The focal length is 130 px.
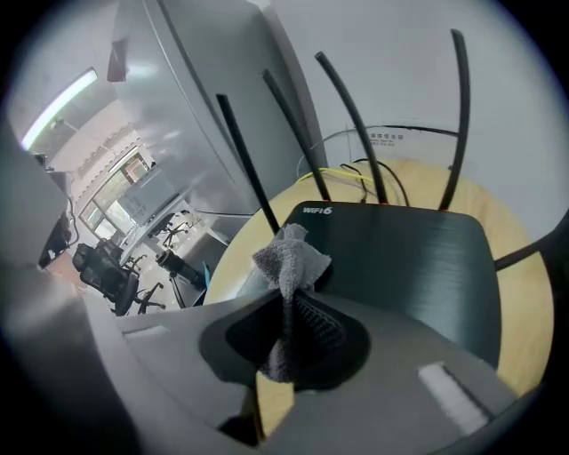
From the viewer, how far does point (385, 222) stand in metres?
0.125

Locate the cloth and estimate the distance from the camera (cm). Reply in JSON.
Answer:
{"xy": [290, 256], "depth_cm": 10.8}

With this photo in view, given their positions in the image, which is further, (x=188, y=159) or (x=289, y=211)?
(x=188, y=159)

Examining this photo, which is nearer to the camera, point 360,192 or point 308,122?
point 360,192

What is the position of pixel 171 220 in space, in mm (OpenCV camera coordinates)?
(-2341, -73, 2246)

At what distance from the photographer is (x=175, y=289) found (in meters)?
0.543

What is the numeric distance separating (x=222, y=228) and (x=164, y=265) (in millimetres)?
298

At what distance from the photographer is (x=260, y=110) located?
0.326m

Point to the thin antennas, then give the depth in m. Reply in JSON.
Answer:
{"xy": [355, 116], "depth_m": 0.106}

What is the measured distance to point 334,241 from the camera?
5.33 inches

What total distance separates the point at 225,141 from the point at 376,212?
0.322 m

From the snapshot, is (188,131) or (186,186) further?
(186,186)

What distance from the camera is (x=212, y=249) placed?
26.31 inches

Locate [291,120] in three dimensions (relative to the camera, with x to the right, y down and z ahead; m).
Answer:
(0.006, -0.122, 0.134)

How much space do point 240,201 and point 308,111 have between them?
52.7 cm

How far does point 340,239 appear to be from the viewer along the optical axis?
5.28 inches

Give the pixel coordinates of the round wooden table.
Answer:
(524, 303)

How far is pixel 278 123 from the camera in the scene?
15.76 inches

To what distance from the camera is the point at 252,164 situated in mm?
143

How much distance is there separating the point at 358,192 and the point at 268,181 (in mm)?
260
